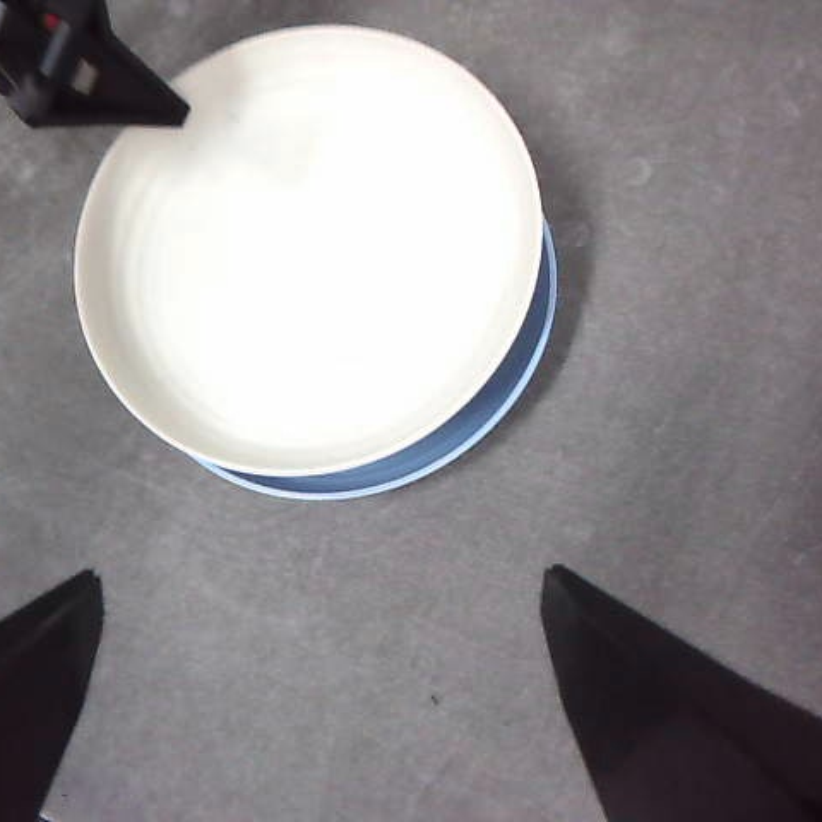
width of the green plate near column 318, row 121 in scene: Not in the image.
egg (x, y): Not in this picture.
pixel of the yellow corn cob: Not in view.
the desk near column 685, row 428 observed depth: 325 millimeters.
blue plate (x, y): column 514, row 369
